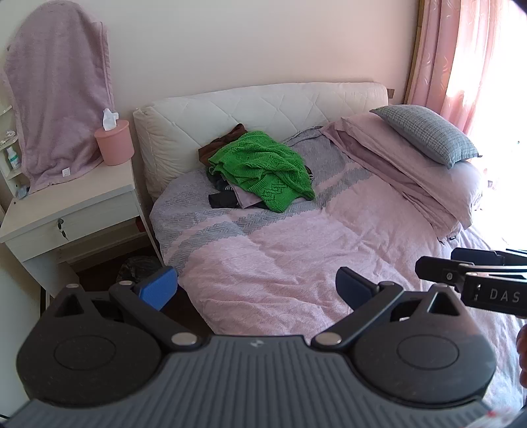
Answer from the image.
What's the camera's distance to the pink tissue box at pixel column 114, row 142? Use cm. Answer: Approximately 61.2 centimeters.
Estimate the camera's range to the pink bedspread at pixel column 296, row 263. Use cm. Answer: The pink bedspread at pixel column 296, row 263 sits about 62.0 centimeters away.
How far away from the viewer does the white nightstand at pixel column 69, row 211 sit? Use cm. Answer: The depth is 53.3 centimeters.
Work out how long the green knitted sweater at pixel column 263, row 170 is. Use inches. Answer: Estimated 13.0 inches.
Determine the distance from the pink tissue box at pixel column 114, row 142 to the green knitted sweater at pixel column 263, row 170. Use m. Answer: Straight line: 0.451 meters.
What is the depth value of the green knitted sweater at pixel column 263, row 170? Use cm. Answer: About 69.7 centimeters.
